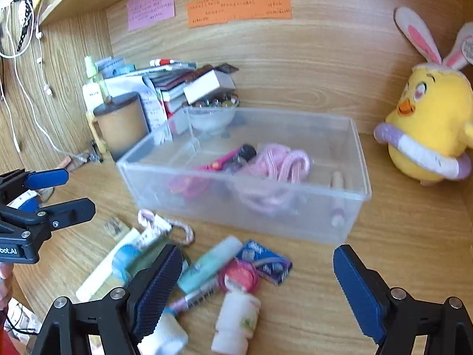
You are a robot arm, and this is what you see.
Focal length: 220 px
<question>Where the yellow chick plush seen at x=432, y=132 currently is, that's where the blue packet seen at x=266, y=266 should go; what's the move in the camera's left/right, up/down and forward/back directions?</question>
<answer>20.7 cm to the right, then 14.0 cm up, then 0.8 cm forward</answer>
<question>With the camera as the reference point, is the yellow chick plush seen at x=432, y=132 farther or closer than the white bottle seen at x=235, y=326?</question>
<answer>Farther</answer>
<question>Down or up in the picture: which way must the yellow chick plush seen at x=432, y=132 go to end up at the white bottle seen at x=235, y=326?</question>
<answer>Down</answer>
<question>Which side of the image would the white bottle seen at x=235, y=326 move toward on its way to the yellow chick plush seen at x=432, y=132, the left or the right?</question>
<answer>Right</answer>
